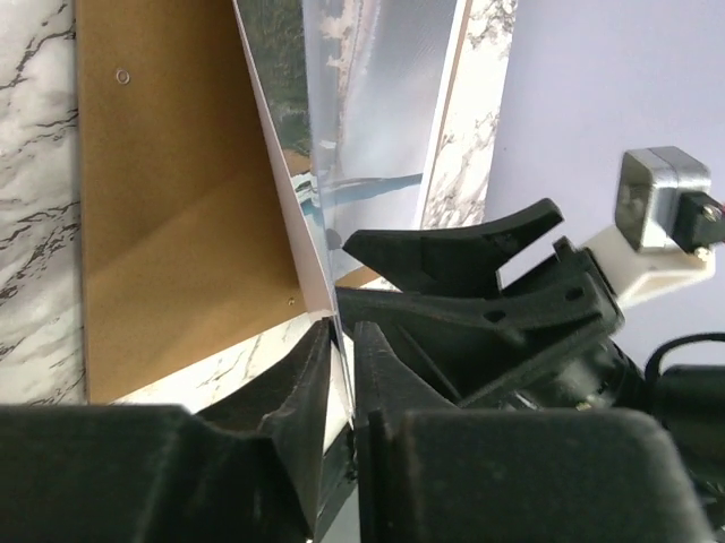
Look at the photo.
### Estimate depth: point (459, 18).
34.3 centimetres.

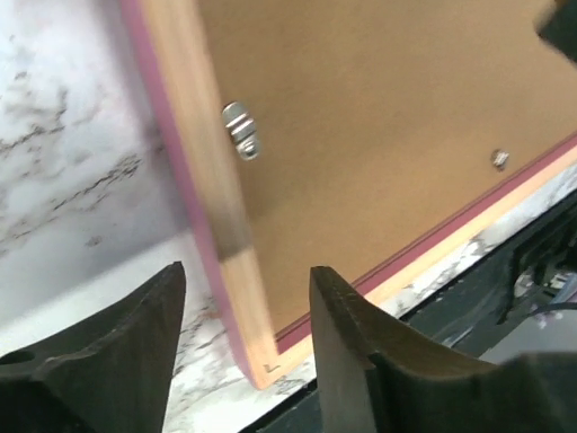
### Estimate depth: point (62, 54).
12.2 centimetres.

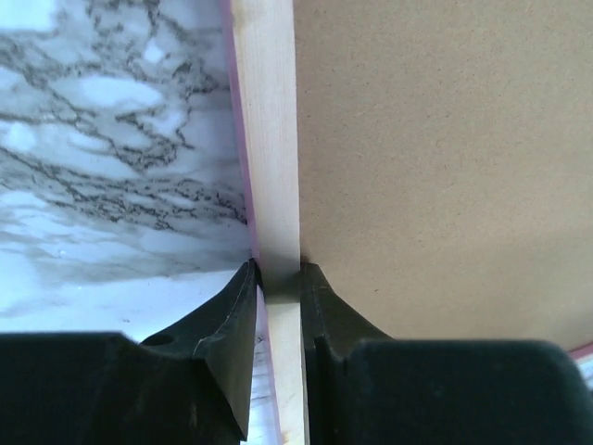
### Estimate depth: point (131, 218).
12.4 centimetres.

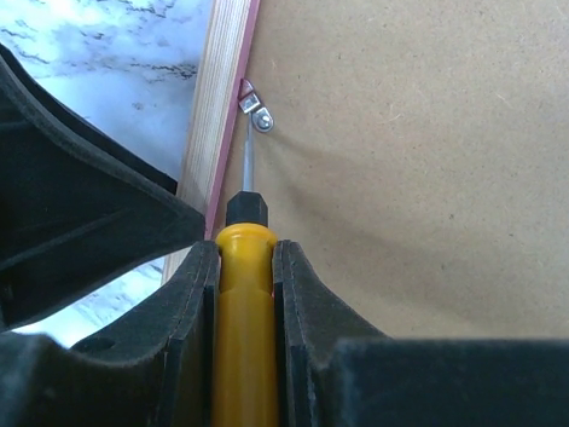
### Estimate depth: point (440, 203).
17.5 centimetres.

